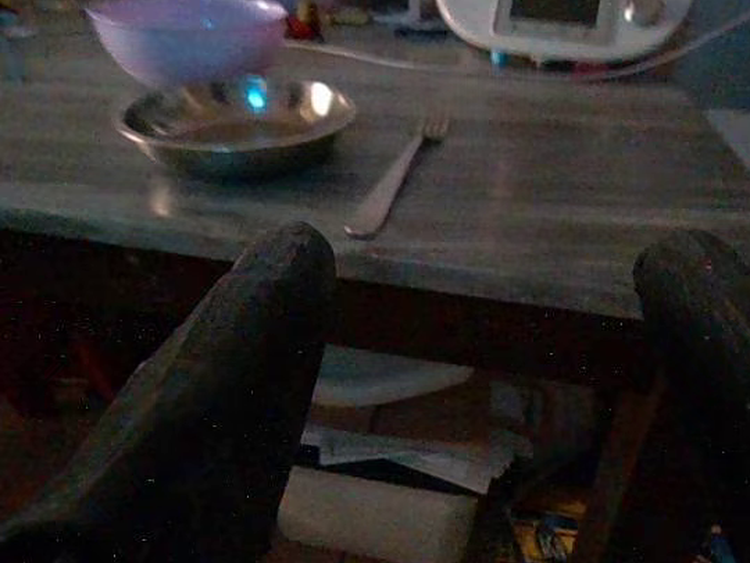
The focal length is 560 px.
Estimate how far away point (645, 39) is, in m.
0.553
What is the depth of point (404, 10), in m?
0.749
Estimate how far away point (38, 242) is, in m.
0.292
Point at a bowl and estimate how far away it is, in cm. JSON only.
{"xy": [168, 39], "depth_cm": 37.2}
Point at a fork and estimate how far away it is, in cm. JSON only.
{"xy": [371, 213], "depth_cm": 29.7}
